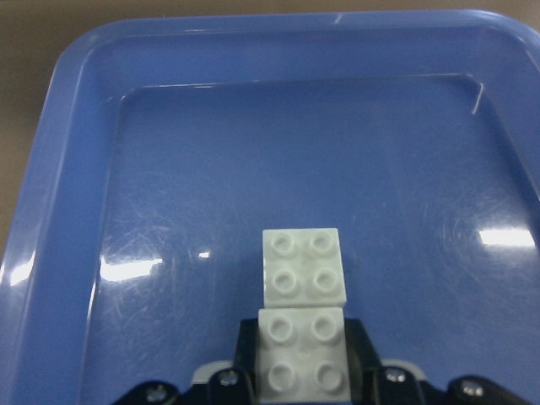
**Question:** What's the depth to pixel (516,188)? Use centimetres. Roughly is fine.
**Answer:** 20cm or so.

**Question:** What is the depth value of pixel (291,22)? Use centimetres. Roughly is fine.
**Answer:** Approximately 22cm.

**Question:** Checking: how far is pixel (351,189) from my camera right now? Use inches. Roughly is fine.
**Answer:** 8in or so.

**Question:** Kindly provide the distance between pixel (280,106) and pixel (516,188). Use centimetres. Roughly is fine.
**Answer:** I'd say 13cm.

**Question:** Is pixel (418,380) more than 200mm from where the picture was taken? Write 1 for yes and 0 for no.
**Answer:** 0

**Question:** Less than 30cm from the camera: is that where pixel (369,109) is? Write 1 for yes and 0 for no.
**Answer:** 1

